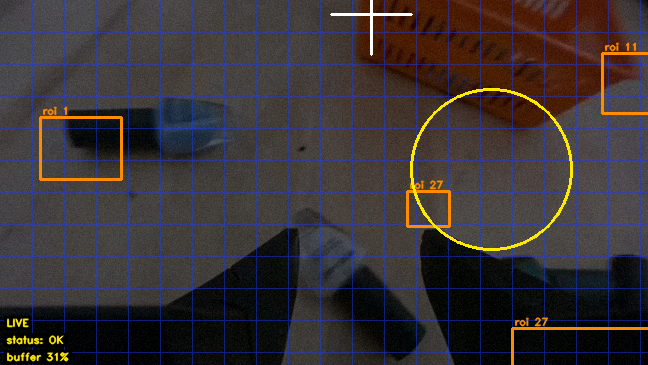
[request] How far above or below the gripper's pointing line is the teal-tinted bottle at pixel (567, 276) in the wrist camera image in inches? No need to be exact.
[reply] 1 down
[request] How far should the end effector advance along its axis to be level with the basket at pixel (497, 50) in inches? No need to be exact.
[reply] 4
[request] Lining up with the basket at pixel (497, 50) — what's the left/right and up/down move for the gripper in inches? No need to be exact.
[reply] 3 to the right, then 2 up
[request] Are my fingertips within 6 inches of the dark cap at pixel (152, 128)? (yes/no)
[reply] Yes
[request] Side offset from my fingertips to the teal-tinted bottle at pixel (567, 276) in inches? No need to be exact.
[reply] 4 to the right
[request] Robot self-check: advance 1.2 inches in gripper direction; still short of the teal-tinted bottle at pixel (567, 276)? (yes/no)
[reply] No
